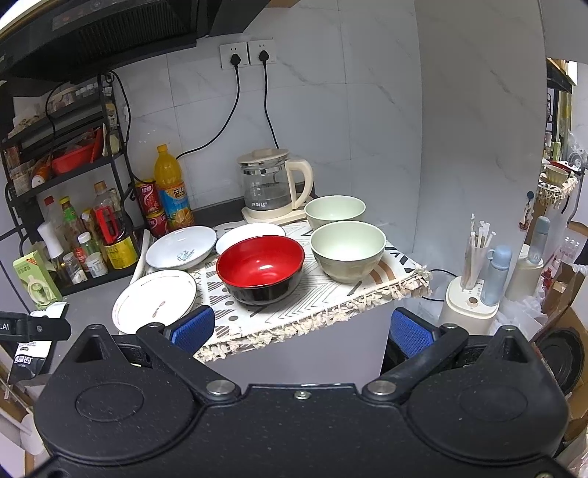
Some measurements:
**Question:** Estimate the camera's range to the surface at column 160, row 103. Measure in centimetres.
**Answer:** 67.3 cm

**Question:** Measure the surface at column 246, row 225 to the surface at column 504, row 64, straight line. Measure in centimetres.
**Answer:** 103.0 cm

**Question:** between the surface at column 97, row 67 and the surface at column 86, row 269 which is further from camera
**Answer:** the surface at column 86, row 269

